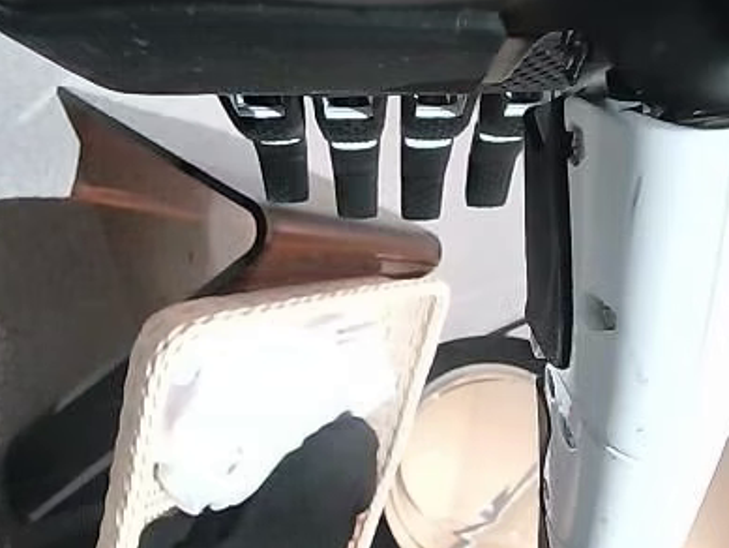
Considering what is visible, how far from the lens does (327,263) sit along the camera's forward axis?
505 mm

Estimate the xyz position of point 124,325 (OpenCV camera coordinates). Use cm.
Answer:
(-29.6, 6.2, 76.5)

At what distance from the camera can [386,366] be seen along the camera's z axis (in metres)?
0.57

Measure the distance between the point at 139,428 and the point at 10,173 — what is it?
382 millimetres

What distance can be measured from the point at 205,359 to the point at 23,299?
15.03 inches

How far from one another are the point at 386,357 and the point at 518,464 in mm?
233

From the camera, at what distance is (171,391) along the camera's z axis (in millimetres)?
386

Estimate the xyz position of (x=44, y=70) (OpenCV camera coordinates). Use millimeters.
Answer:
(-326, -207, 627)

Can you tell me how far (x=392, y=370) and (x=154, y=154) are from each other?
11.98 inches

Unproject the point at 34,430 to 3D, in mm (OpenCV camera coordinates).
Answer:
(-357, 169, 681)

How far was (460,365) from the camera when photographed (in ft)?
2.51

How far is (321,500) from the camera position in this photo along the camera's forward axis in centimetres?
51.8

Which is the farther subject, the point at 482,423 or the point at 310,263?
the point at 482,423

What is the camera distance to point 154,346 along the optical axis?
14.76 inches

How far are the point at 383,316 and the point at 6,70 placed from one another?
1.428 feet

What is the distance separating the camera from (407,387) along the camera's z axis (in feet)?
1.97

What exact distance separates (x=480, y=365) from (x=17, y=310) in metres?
0.52

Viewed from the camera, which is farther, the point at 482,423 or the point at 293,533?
the point at 482,423

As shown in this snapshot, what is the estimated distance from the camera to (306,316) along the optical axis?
451mm

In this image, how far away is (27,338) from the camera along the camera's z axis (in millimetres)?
681
